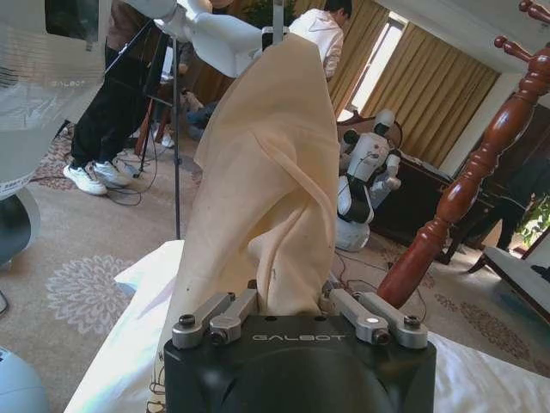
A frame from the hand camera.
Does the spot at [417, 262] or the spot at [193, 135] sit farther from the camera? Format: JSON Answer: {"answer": "spot at [193, 135]"}
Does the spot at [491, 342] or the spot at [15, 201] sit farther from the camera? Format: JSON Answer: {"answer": "spot at [491, 342]"}
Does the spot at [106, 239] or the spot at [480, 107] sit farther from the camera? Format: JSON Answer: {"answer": "spot at [480, 107]"}
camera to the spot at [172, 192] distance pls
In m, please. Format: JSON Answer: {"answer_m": 2.36}
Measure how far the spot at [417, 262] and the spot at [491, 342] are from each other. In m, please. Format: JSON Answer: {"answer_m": 2.08}
